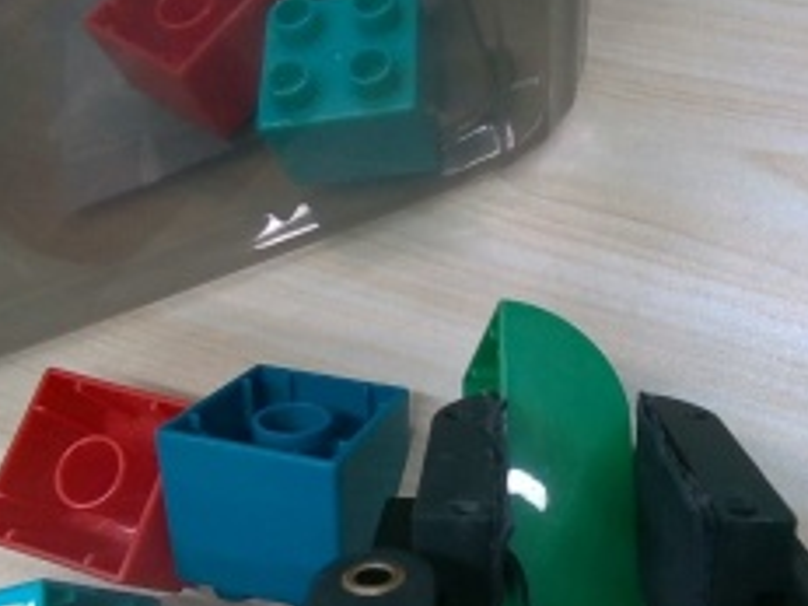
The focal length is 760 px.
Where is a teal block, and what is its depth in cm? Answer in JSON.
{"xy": [348, 120], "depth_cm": 14.6}
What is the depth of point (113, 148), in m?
0.18
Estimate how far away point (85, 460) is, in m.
0.13
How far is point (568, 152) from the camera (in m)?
0.16
